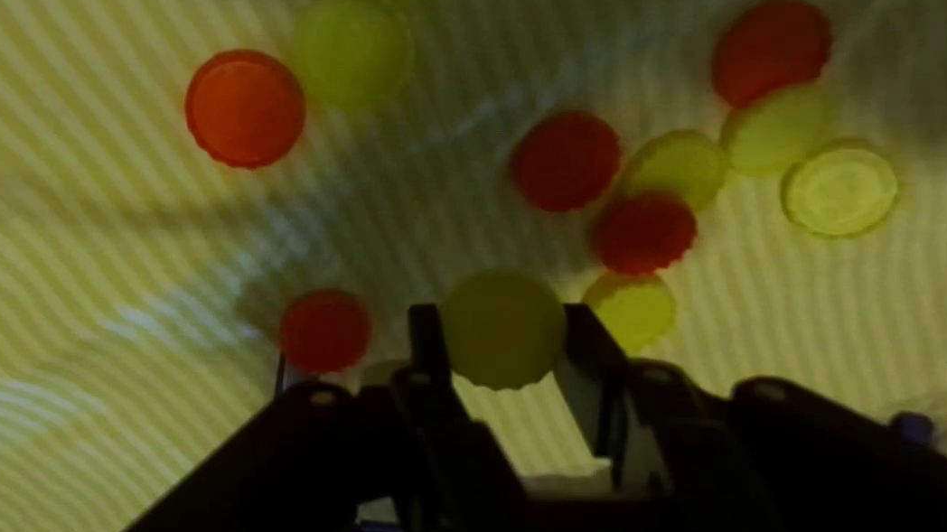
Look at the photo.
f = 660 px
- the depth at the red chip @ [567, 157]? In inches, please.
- Around 7.8 in.
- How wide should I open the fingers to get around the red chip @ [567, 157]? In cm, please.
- Close to 3.2 cm.
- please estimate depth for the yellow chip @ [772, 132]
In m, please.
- Around 0.198 m.
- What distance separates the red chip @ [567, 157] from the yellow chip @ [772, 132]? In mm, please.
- Around 61 mm, point to point.
